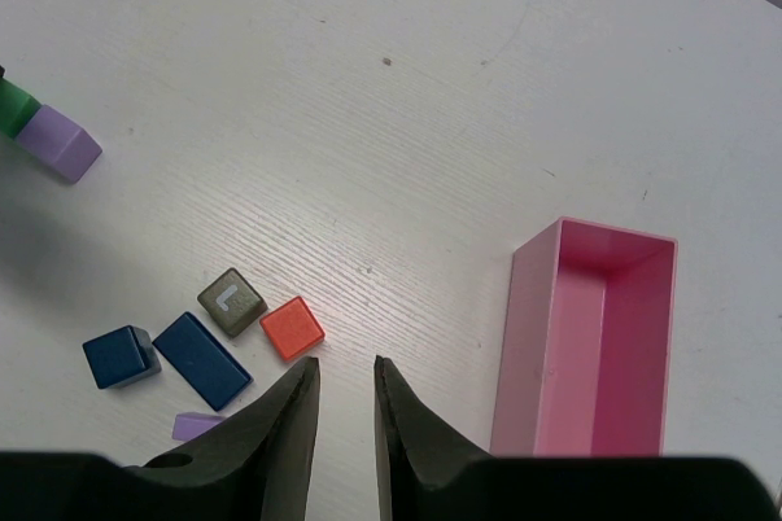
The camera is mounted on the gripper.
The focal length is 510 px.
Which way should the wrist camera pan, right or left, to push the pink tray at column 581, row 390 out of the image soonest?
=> left
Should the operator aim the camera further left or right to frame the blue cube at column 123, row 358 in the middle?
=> left
